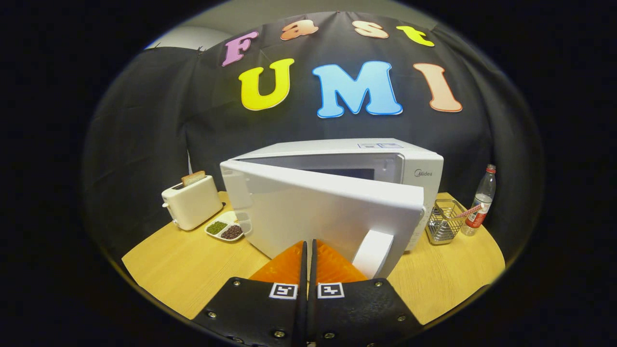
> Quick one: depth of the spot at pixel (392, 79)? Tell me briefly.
I'd estimate 43.4 cm.
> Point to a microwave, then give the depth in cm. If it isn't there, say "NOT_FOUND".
(337, 192), 11.9 cm
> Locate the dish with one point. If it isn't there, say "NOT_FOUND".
(226, 228)
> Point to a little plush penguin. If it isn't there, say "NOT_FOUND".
NOT_FOUND
